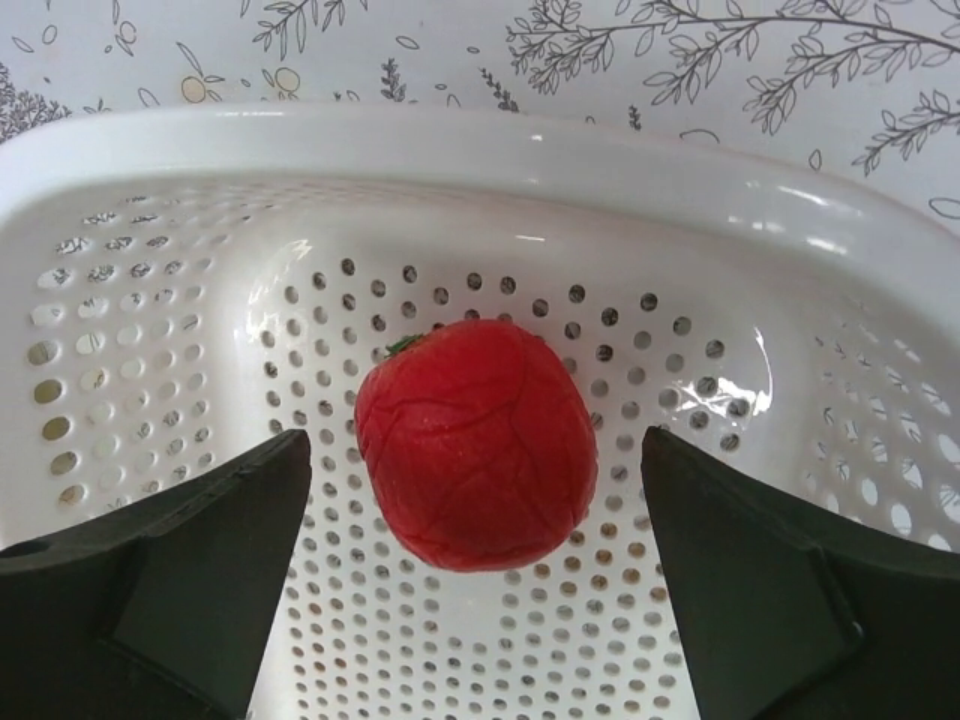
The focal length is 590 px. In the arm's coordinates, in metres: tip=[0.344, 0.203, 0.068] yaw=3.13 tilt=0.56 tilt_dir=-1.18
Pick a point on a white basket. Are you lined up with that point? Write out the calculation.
White basket: pixel (212, 270)
Spot straight below the gripper: (474, 442)
Offset right in the image ≈ -0.097 m
Offset up in the image ≈ 0.032 m
Image right, in the arm's axes = (cos(yaw), sin(yaw)) = (cos(3.13), sin(3.13)) = (-1.000, 0.012)
Image up, in the arm's axes = (-sin(yaw), cos(yaw)) = (-0.012, -1.000)
Move = offset right · image right + offset up · image up = -0.097 · (-1.000, 0.012) + 0.032 · (-0.012, -1.000) = (0.097, -0.033) m
Target = tip + move = (0.344, 0.203) + (0.097, -0.033) = (0.441, 0.170) m
Length of the move = √(0.097² + (-0.033)²) = 0.102 m
Lined up (within 0.02 m)? 0.102 ≥ 0.02, so no
